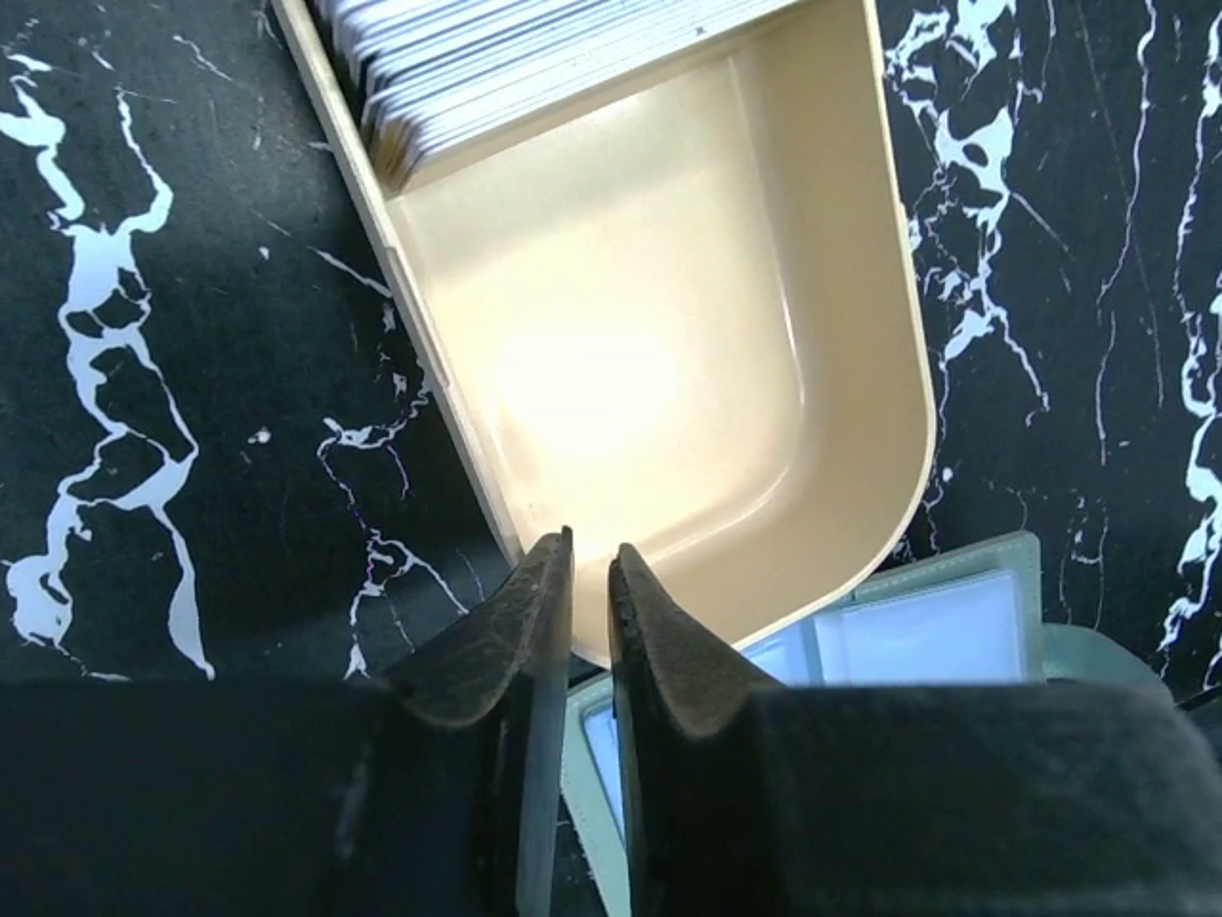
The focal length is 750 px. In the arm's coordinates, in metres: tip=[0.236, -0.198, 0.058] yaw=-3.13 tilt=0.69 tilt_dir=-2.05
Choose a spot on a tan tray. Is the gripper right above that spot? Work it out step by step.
Tan tray: at (655, 295)
Spot straight below the gripper: (534, 500)
Gap right in the image ≈ 0.031 m
Gap up in the image ≈ 0.049 m
Image right, in the arm's axes = (cos(yaw), sin(yaw)) = (cos(-3.13), sin(-3.13)) = (-1.000, -0.012)
Image up, in the arm's axes = (-sin(yaw), cos(yaw)) = (0.012, -1.000)
Move = gap right * image right + gap up * image up = 0.031 * (-1.000, -0.012) + 0.049 * (0.012, -1.000) = (-0.030, -0.049) m
Goal = tip + move = (0.236, -0.198) + (-0.030, -0.049) = (0.206, -0.247) m
Length of the move = sqrt((-0.030)^2 + (-0.049)^2) = 0.057 m
Lined up (within 0.02 m)? 0.057 >= 0.02, so no
